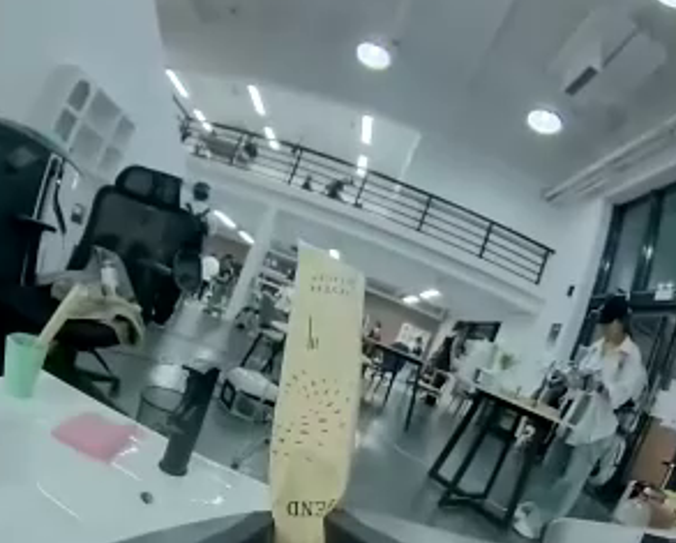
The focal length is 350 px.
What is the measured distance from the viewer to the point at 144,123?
3329 millimetres

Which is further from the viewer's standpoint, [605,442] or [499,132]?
[499,132]

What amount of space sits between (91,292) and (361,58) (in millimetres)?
5908

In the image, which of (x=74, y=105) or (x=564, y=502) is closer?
(x=564, y=502)

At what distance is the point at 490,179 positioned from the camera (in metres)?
6.664

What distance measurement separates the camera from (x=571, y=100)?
5.077 m

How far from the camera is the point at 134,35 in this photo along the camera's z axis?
9.149ft

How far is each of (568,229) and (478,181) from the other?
1926mm

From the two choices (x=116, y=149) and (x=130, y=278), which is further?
(x=116, y=149)

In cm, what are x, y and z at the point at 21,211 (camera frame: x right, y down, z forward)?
(-125.9, -29.9, 109.6)

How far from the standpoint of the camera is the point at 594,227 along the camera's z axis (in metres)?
5.442

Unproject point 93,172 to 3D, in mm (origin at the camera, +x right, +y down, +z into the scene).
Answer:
(-2183, -988, 2735)

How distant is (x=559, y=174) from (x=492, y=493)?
6.331 m

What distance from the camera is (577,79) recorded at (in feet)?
13.141

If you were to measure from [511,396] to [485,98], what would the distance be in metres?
5.692

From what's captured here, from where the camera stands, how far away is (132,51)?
284.5 centimetres

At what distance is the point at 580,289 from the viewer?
5.168m

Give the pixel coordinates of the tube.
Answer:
(312, 410)
